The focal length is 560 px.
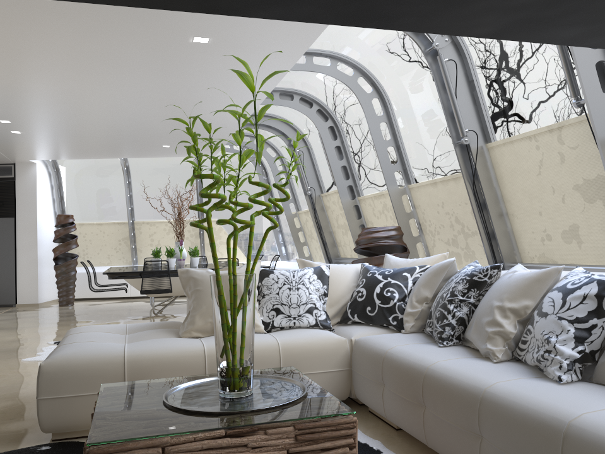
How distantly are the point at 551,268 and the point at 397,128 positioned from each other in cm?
412

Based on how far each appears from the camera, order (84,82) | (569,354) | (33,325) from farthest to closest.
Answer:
(33,325) > (84,82) > (569,354)

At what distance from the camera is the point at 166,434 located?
1.91m

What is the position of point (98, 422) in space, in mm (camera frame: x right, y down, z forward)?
(-753, 724, 2059)

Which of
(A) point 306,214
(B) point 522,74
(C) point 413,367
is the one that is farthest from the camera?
(A) point 306,214

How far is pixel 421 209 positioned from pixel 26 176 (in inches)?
335

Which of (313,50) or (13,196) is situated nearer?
(313,50)

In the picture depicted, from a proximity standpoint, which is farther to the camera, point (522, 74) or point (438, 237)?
point (438, 237)

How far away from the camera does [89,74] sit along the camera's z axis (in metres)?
5.80

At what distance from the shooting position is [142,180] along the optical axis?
12.4 meters

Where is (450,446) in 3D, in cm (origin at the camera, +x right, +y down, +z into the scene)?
(65, 97, 247)

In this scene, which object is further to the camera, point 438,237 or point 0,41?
point 438,237

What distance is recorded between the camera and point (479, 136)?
505cm

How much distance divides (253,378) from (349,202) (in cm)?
554

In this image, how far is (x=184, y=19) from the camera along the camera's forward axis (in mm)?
4482

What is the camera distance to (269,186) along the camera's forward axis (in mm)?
2495

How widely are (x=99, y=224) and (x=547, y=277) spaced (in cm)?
1137

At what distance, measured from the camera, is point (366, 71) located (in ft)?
21.2

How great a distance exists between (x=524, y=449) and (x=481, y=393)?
0.32 m

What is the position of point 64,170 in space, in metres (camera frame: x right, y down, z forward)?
(-5.20, -1.23, 12.19)

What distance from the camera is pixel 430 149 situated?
603 centimetres

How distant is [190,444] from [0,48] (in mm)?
4504

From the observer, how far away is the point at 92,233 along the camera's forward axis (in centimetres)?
1253
